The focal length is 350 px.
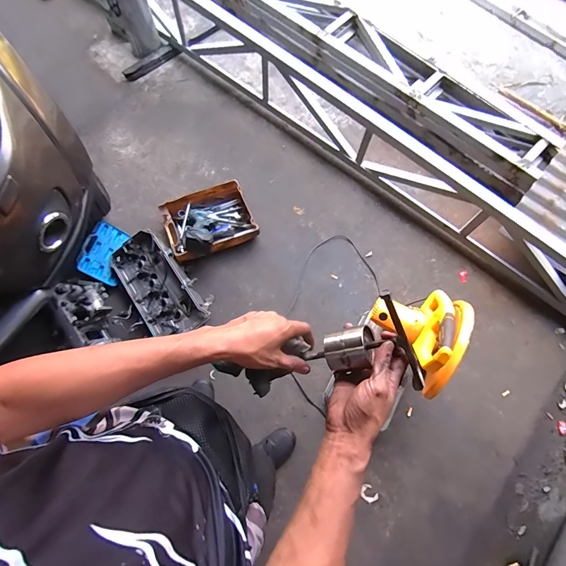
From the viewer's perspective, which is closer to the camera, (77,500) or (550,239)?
(77,500)

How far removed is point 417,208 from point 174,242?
1.19 metres

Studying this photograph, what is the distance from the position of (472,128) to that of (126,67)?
1920 mm

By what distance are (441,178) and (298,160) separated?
715 millimetres

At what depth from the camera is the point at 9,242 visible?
0.86 meters

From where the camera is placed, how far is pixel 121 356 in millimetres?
427

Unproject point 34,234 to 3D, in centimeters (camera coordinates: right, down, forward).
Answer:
(-62.9, -12.4, 89.3)

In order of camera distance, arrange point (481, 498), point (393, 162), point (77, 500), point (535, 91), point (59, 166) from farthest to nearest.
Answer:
point (535, 91), point (393, 162), point (481, 498), point (59, 166), point (77, 500)

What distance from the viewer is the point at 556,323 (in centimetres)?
155.1

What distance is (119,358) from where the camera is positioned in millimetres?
424

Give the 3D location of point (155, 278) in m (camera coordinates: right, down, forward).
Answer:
(-0.542, -0.017, 1.497)

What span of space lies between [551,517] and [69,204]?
2.06 meters

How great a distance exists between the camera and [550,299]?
1543 mm

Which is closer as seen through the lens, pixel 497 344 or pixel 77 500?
pixel 77 500

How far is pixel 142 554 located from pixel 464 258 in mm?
1708

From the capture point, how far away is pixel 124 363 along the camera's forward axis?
0.42m

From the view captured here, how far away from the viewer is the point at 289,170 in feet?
5.98

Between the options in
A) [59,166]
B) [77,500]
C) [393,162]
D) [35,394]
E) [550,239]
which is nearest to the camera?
[77,500]

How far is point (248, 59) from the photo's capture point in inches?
82.12

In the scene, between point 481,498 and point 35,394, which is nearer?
point 35,394

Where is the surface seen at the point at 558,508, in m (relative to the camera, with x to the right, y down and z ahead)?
(1.089, 0.891, 1.391)

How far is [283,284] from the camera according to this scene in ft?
5.39

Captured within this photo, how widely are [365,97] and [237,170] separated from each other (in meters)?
0.83
